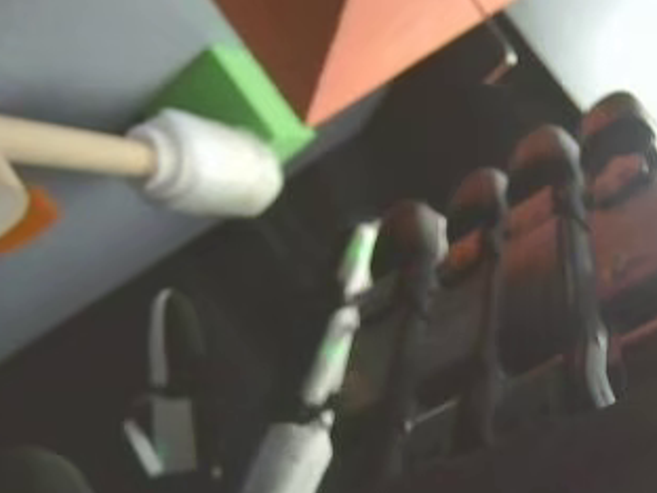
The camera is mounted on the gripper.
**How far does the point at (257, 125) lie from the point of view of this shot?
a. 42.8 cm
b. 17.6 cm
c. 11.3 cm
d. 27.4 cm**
a. 42.8 cm

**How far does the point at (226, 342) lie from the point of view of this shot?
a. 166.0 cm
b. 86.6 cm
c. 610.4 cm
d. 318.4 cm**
b. 86.6 cm

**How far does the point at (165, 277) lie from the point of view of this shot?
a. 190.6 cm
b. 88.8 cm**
b. 88.8 cm

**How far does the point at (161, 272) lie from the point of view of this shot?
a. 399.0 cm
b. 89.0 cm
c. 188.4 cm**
b. 89.0 cm

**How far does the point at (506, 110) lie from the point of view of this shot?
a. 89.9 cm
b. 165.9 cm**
a. 89.9 cm

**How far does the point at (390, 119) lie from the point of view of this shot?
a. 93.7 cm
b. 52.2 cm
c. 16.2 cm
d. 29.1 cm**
a. 93.7 cm

